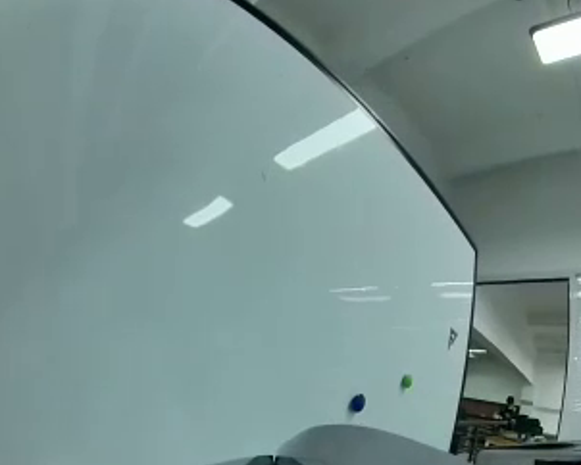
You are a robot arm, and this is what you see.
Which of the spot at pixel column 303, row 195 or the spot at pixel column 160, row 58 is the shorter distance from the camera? The spot at pixel column 160, row 58.
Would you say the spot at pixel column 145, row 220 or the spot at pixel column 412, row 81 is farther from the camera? The spot at pixel column 412, row 81.
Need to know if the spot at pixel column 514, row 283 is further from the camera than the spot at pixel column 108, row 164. Yes.
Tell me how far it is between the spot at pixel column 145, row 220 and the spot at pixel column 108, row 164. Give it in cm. 6.2cm.
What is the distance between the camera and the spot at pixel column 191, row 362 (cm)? 24.9cm.
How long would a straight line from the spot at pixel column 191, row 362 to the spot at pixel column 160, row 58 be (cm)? 32.8cm.
